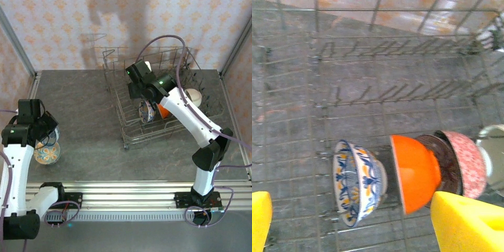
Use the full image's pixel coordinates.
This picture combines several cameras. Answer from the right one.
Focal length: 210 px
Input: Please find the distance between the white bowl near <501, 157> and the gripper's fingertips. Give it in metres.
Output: The fingertips are 0.363 m from the white bowl near <501, 157>.
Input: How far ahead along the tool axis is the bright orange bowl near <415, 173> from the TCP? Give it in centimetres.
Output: The bright orange bowl near <415, 173> is 13.9 cm ahead.
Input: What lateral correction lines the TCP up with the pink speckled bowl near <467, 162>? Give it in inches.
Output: Should be 5.9 in to the right.
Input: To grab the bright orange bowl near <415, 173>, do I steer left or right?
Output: The bright orange bowl near <415, 173>? right.
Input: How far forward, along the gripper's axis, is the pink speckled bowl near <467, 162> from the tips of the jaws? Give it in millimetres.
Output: 147 mm in the pointing direction.
